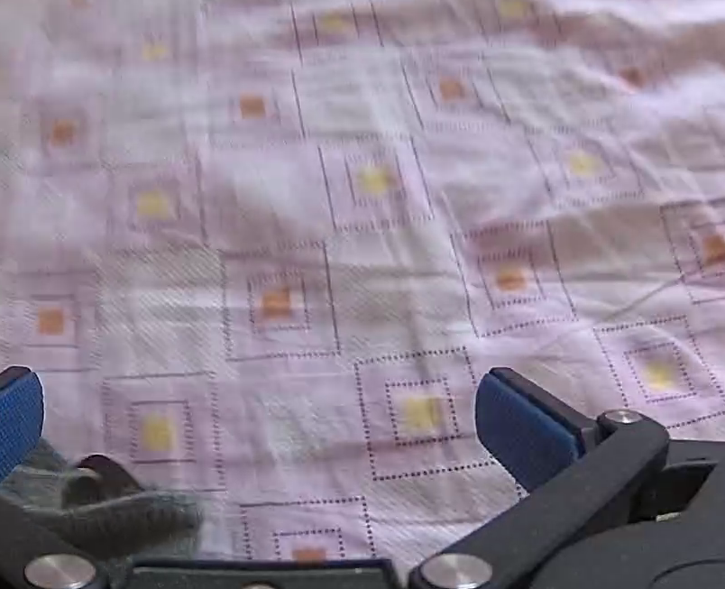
**Question:** For this image, determine the depth of point column 577, row 573. In cm, please. Answer in a sentence.
**Answer:** From the lens, point column 577, row 573 is about 6.0 cm away.

**Question:** Let me check the distance from point column 577, row 573 to point column 724, row 244. In cm, please. Answer in a sentence.
**Answer:** Taking depth into account, point column 577, row 573 and point column 724, row 244 are 20.0 cm apart.

**Question:** In this picture, how far from the camera is point column 724, row 244? In cm, please. Answer in a sentence.
**Answer:** Point column 724, row 244 sits 22.0 cm from the camera.

**Question:** So how far away from us is point column 492, row 427 in this picture? In cm, please. Answer in a sentence.
**Answer:** In camera coordinates, point column 492, row 427 has a depth of 13.1 cm.

**Question:** what depth is point column 691, row 381 at
In cm, please. Answer in a sentence.
**Answer:** The camera depth at point column 691, row 381 is 19.9 cm.

**Question:** How much distance separates the camera from point column 156, row 443? In cm, please. Answer in a sentence.
**Answer:** The camera depth at point column 156, row 443 is 19.4 cm.

**Question:** Depth of point column 339, row 377 from the viewer? In cm, please. Answer in a sentence.
**Answer:** From where the picture was taken, point column 339, row 377 is about 20.7 cm away.

